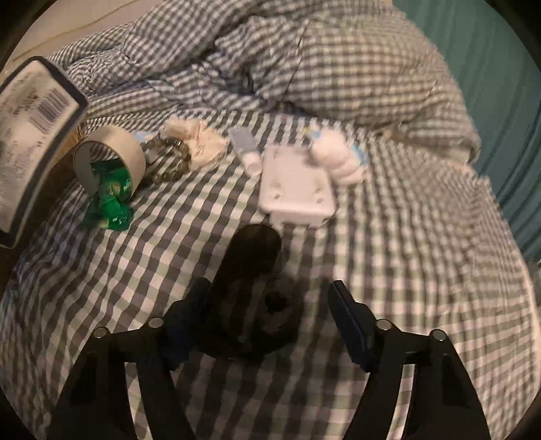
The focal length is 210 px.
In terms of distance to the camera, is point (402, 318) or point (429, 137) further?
point (429, 137)

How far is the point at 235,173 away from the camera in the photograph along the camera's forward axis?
0.710ft

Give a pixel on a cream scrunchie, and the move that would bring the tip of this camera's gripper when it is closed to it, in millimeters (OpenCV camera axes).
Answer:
(200, 142), offset (-83, -134, 88)

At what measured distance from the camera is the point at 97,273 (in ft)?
0.430

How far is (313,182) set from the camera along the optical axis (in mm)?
184

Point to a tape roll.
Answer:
[112,152]

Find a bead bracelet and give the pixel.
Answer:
(169,159)

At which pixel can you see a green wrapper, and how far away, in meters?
[112,200], 0.154 meters

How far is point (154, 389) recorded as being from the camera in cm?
4.2

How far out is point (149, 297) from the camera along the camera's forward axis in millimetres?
128

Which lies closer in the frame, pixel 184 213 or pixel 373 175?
pixel 184 213

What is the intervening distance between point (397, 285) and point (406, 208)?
0.099 metres

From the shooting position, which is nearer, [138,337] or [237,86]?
[138,337]

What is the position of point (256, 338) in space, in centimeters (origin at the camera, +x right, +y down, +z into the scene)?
(-0.9, 7.0, 11.8)

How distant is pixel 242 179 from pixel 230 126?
5.22 inches

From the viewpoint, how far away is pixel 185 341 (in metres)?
0.073

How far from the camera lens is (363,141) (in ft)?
0.873

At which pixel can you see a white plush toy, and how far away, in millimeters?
[335, 159], 180 millimeters

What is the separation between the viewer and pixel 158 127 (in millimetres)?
285

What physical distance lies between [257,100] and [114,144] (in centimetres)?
25.6

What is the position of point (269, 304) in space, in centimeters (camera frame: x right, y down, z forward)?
(-0.1, 5.1, 13.3)

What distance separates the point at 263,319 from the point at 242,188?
0.411ft

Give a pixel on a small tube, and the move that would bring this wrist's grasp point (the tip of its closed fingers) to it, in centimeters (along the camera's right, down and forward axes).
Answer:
(245, 149), offset (-3.1, -12.8, 10.4)
